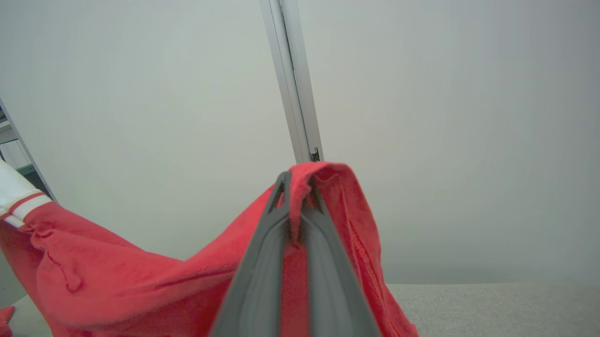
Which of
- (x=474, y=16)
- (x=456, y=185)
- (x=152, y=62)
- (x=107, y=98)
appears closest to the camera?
(x=474, y=16)

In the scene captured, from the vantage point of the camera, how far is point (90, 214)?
866 millimetres

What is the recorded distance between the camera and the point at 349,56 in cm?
45.4

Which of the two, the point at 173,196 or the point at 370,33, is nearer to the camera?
the point at 370,33

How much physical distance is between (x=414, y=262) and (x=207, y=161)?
0.623 meters

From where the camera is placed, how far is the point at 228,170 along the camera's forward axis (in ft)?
2.063

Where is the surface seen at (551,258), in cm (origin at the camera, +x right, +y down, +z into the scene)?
(58.9, 21.5, 50.0)

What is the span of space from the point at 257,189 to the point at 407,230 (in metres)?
0.403

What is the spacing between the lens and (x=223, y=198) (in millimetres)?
671

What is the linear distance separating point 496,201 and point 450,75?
0.298 m

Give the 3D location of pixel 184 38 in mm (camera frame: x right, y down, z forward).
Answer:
(-264, -296, 522)

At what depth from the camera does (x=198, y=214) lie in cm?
72.3

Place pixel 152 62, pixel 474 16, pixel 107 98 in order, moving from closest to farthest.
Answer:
1. pixel 474 16
2. pixel 152 62
3. pixel 107 98

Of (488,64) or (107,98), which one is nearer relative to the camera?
(488,64)

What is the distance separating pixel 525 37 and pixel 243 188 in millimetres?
668

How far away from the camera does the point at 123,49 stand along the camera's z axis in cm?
56.7

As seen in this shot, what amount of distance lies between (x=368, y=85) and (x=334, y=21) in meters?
0.140

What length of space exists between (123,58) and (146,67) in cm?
7.5

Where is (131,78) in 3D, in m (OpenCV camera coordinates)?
(-0.440, -0.233, 0.592)

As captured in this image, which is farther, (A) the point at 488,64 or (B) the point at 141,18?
(B) the point at 141,18

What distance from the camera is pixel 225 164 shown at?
62.3 centimetres

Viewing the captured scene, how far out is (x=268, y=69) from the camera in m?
0.502

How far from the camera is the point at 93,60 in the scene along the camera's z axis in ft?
1.966
